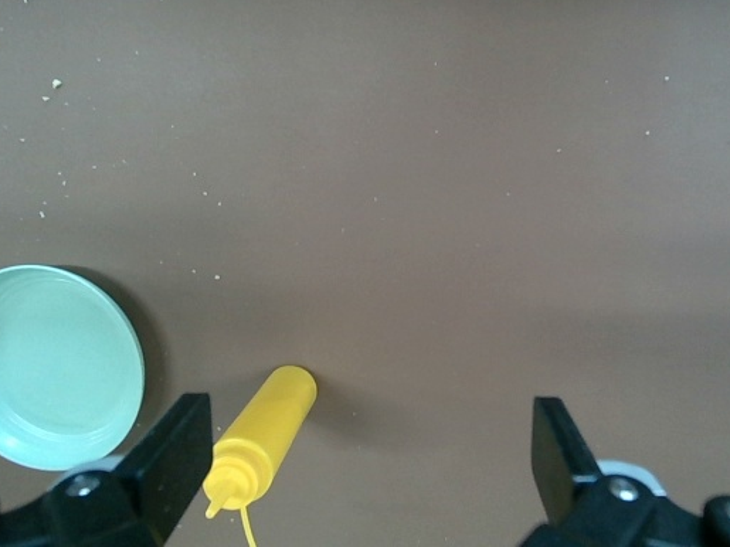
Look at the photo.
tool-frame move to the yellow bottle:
left 3.9 inches; down 5.2 inches; forward 7.9 inches
